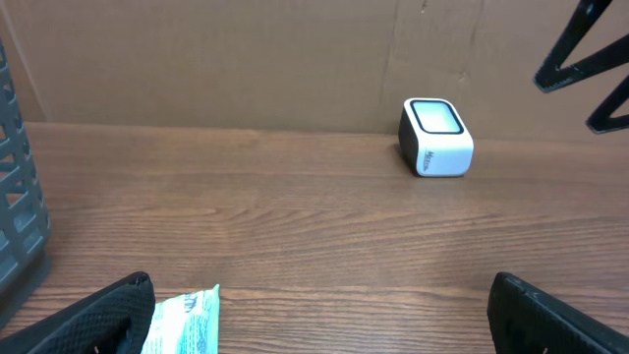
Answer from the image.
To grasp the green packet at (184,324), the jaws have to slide left.
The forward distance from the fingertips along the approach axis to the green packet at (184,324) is 89 mm.
